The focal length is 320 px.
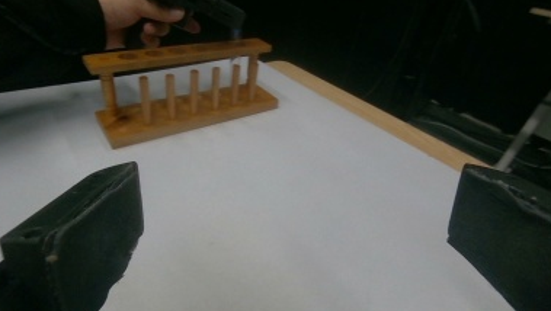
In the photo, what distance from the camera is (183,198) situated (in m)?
0.302

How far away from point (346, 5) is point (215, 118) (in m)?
1.294

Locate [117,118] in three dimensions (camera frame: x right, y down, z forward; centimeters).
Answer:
(-18.9, -4.4, 36.8)

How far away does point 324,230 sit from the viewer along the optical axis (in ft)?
0.971

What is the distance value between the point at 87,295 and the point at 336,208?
10.95 inches

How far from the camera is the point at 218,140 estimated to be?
0.389 metres

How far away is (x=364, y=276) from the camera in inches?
10.26

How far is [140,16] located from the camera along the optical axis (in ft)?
1.222

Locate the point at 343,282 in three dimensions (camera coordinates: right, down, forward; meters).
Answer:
(0.054, 0.102, 0.253)

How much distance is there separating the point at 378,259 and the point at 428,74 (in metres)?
1.506

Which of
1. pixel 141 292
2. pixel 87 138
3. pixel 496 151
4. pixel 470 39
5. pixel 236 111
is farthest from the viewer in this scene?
pixel 470 39

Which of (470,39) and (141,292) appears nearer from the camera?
(141,292)

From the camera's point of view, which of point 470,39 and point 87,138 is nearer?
point 87,138

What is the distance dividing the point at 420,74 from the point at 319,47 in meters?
0.508

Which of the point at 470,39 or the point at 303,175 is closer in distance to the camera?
the point at 303,175

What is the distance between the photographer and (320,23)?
5.074ft

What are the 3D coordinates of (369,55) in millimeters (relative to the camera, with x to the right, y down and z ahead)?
(449, -475, 1523)

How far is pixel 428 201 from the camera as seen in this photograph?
1.156 feet

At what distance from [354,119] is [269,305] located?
32.7cm

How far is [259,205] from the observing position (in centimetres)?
30.9

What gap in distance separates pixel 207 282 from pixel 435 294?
182 millimetres

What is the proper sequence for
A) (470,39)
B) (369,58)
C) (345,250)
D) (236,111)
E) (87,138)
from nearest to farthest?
(345,250), (87,138), (236,111), (369,58), (470,39)

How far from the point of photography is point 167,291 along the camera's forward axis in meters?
0.225
